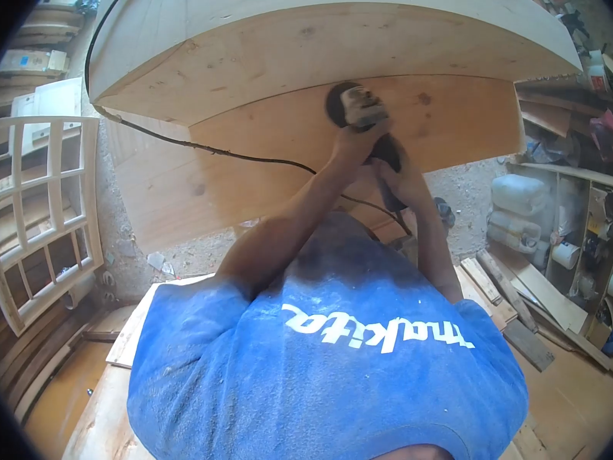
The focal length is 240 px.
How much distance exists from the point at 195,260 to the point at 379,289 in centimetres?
141.7

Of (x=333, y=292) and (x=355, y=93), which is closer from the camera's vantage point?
(x=333, y=292)

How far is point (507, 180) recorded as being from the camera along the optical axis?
118.1cm

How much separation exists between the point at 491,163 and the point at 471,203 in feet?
1.24

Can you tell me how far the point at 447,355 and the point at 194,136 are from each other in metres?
0.58

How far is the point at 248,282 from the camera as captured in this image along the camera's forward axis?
13.95 inches

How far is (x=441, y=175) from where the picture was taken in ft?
4.50

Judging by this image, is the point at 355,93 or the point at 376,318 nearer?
the point at 376,318

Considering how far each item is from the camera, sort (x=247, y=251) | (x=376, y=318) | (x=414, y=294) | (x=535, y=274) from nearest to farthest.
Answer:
(x=376, y=318) → (x=414, y=294) → (x=247, y=251) → (x=535, y=274)

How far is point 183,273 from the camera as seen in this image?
1445 mm

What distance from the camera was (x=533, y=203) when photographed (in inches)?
38.72

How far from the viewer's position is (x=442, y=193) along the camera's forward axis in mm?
1396

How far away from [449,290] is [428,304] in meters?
0.11

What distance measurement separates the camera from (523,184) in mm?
1062

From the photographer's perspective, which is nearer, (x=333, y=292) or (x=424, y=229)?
(x=333, y=292)

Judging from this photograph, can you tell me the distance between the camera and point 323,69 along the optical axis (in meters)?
0.35

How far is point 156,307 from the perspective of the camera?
254mm

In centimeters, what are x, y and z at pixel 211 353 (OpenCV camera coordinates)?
(-8.5, 10.9, 17.4)

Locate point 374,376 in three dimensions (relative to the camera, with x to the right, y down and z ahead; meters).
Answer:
(0.056, 0.127, 0.167)

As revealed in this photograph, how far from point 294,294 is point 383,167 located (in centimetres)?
26.8

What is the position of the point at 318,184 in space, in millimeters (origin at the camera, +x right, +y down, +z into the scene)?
(18, -72, 368)

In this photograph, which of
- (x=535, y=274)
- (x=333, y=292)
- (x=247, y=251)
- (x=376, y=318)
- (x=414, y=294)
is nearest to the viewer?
(x=376, y=318)

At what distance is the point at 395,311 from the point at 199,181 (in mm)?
464
